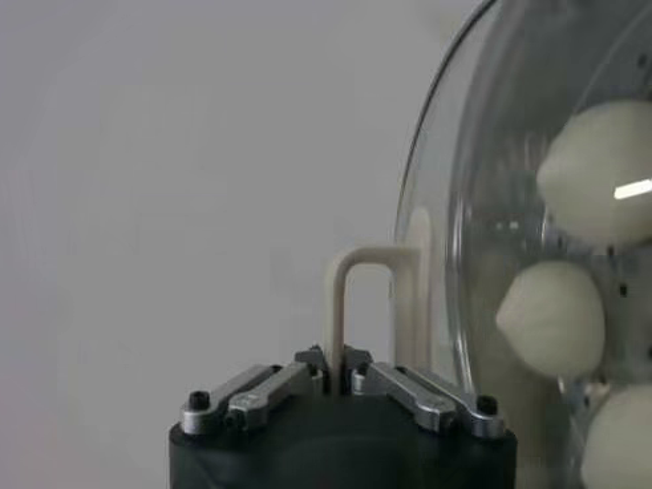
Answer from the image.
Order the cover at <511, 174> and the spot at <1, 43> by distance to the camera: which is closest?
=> the cover at <511, 174>
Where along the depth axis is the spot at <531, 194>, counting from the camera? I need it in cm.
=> 29.8 cm
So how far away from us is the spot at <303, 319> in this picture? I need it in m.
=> 0.500 m
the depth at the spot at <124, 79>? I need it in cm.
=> 52.6 cm
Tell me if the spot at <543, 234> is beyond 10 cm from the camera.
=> yes
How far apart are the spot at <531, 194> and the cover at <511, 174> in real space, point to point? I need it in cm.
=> 1.9 cm
